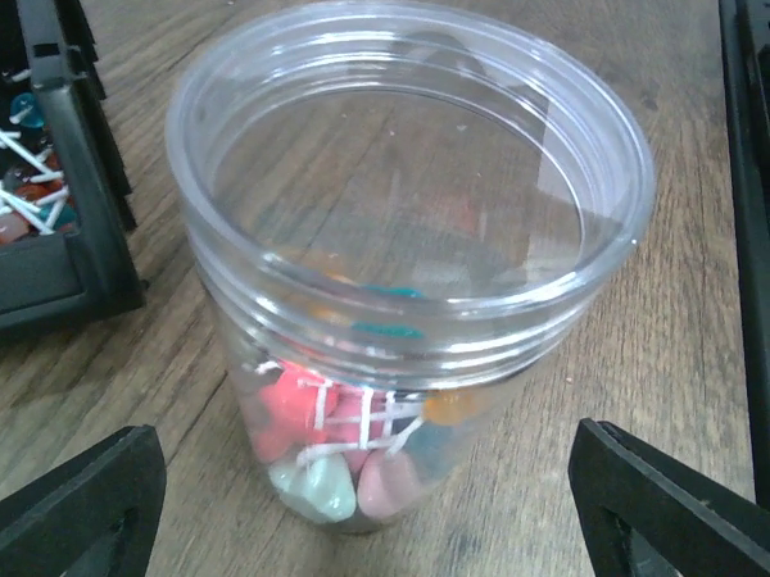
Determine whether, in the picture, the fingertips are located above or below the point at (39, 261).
The fingertips appear below the point at (39, 261) in the picture.
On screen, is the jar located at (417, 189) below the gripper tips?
No.
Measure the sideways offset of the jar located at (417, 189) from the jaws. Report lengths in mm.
24 mm right to line up with the jar located at (417, 189).
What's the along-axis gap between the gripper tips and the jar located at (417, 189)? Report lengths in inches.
6.2 in forward.
